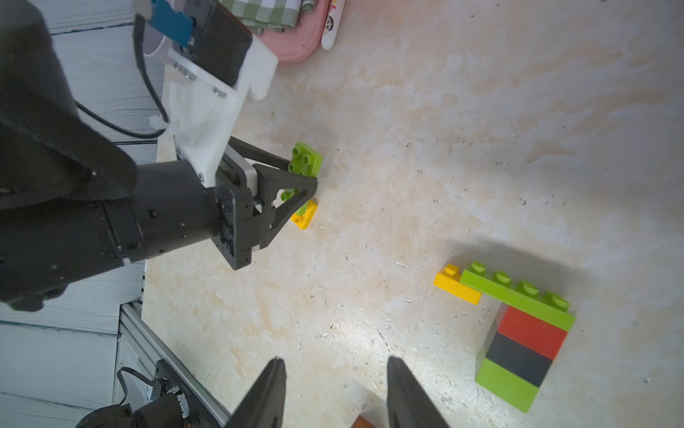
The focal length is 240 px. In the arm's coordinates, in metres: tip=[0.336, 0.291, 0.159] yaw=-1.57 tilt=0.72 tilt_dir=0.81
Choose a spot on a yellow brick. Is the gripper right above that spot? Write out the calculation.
Yellow brick: at (447, 278)
Spot straight below the gripper: (424, 289)
Gap right in the picture ≈ 0.023 m
Gap up in the picture ≈ 0.016 m
Picture right, in the arm's axes = (cos(yaw), sin(yaw)) = (cos(-1.57), sin(-1.57)) = (0.001, -1.000)
Picture up, in the arm's axes = (-sin(yaw), cos(yaw)) = (1.000, 0.001)
Move = gap right × picture right + gap up × picture up = 0.023 × (0.001, -1.000) + 0.016 × (1.000, 0.001) = (0.016, -0.023) m
Goal = tip + move = (0.336, 0.291) + (0.016, -0.023) = (0.352, 0.268) m
Distance to move = √(0.016² + (-0.023)²) = 0.028 m
Lined up (within 0.02 m)? 0.028 ≥ 0.02, so no
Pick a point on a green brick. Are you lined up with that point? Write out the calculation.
Green brick: at (547, 306)
Spot straight below the gripper: (424, 289)
Gap right in the picture ≈ 0.081 m
Gap up in the picture ≈ 0.006 m (measured in the arm's xy plane; from this camera angle, the point appears below the landing spot)
Picture right, in the arm's axes = (cos(yaw), sin(yaw)) = (cos(-1.57), sin(-1.57)) = (0.001, -1.000)
Picture up, in the arm's axes = (-sin(yaw), cos(yaw)) = (1.000, 0.001)
Move = gap right × picture right + gap up × picture up = 0.081 × (0.001, -1.000) + 0.006 × (1.000, 0.001) = (0.006, -0.081) m
Goal = tip + move = (0.336, 0.291) + (0.006, -0.081) = (0.342, 0.210) m
Distance to move = √(0.006² + (-0.081)²) = 0.081 m
Lined up (within 0.02 m)? 0.081 ≥ 0.02, so no
